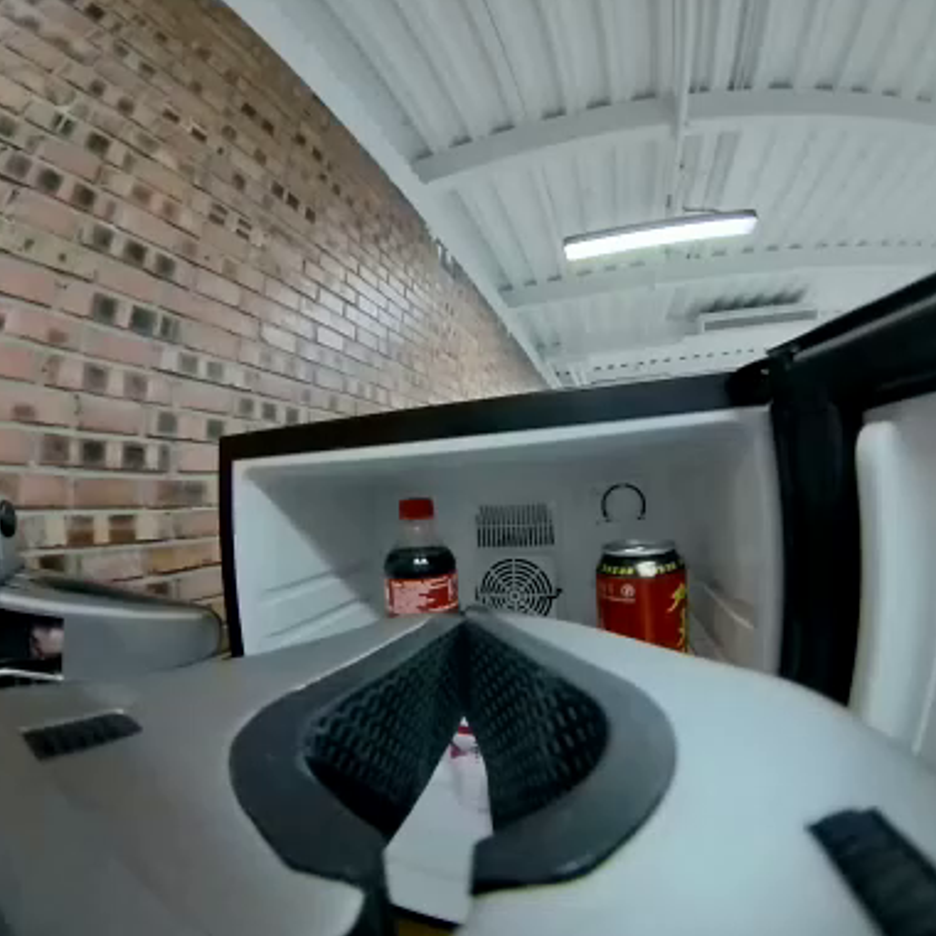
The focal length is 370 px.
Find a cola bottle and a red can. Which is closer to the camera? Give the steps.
Cola bottle: at (417, 560), depth ≈ 28.3 cm
Red can: at (644, 594), depth ≈ 21.9 cm
Depths: 21.9 < 28.3
Answer: red can
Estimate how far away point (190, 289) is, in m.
0.59
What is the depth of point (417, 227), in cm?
151.5
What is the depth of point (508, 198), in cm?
194.2
